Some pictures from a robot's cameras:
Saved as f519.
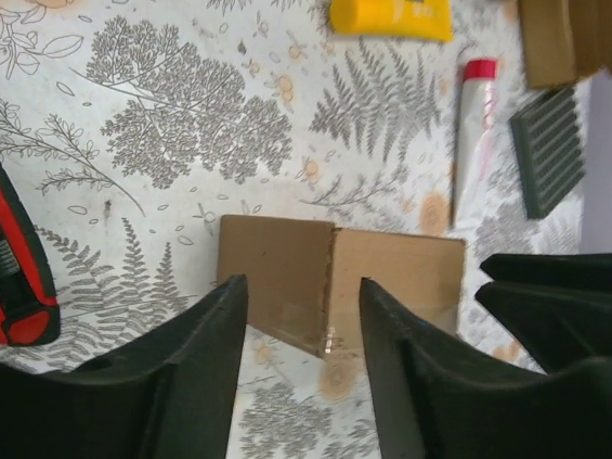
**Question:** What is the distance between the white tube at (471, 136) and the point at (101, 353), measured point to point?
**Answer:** approx. 35.5 cm

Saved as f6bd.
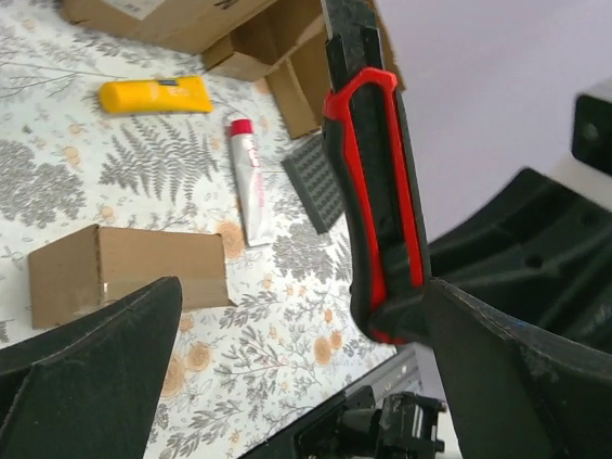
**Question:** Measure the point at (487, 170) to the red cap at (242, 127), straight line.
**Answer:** approx. 44.5 cm

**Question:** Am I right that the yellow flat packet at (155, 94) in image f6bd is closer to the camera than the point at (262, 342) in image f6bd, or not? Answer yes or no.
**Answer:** yes

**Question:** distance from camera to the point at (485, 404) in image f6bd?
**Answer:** approx. 10.0 cm

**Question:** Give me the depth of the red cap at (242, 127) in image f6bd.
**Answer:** approx. 53.8 cm

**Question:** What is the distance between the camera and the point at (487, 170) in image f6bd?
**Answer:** approx. 73.9 cm

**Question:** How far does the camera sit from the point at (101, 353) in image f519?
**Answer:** approx. 22.5 cm

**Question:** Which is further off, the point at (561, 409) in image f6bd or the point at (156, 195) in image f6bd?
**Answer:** the point at (156, 195) in image f6bd

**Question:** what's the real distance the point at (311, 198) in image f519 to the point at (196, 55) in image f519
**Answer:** approx. 11.9 cm

